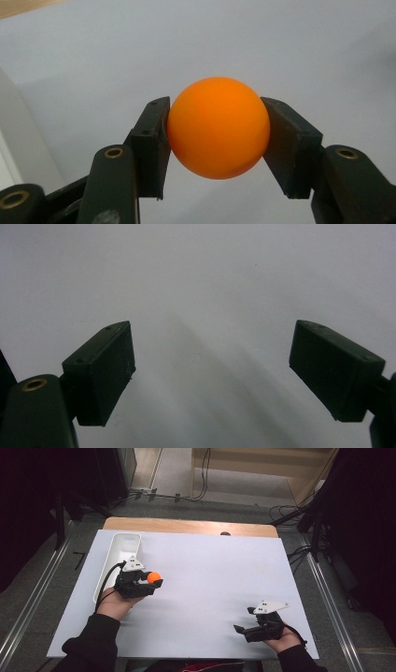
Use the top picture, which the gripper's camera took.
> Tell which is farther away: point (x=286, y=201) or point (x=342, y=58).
Point (x=342, y=58).
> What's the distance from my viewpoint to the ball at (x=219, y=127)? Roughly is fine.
3 inches.
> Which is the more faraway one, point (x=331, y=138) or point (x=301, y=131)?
Point (x=331, y=138).
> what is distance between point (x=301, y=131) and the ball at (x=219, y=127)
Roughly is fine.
1 inch.
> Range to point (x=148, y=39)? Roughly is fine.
11 inches.
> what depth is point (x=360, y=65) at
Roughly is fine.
12 inches.
